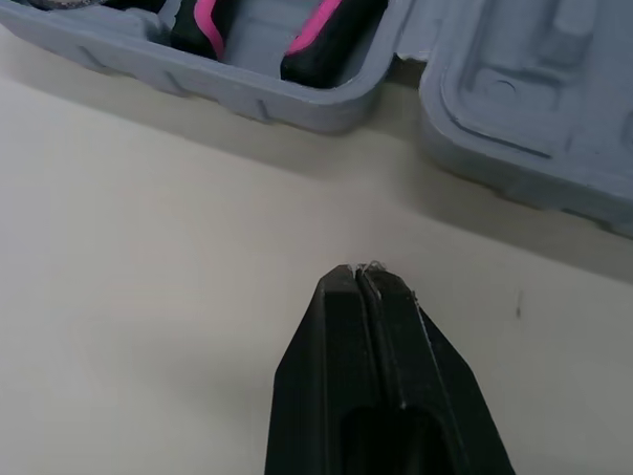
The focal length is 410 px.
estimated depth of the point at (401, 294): 84 millimeters.
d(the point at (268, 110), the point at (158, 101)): 36 millimeters.
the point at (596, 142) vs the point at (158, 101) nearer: The point at (596, 142).
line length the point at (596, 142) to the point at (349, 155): 60 millimeters.
